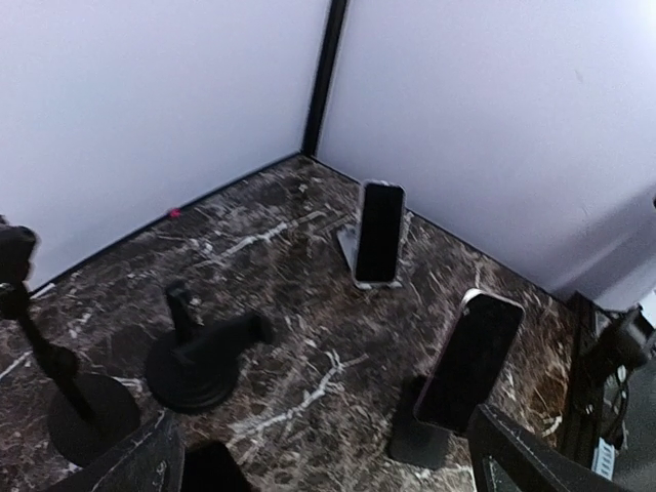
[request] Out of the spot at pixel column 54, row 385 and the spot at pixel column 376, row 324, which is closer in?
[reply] the spot at pixel column 54, row 385
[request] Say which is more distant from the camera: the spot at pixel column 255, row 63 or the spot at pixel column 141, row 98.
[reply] the spot at pixel column 255, row 63
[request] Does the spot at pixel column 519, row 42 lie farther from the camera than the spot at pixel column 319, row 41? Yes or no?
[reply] no
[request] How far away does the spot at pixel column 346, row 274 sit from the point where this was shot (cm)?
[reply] roughly 54.5 cm
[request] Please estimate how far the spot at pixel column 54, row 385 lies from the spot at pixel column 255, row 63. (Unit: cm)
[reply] roughly 60.2 cm
